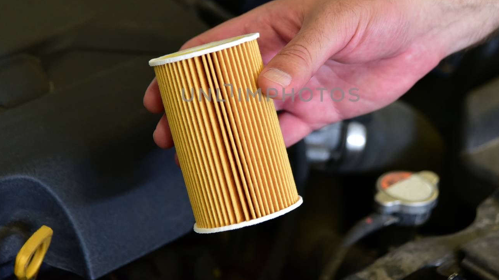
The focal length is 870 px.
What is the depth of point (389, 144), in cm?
67.5
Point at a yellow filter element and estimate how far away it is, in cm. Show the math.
Position in the image: (225, 134)
Endpoints: (200, 46), (251, 223)
Size in the image = √((251 - 200)² + (223 - 46)²) = 184 px
Actual size ≈ 10.3 cm
Depth = focal length · actual size / size in the image = 870 · 10.3 / 184 = 48.7 cm
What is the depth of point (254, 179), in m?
0.487
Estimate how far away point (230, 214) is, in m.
0.489
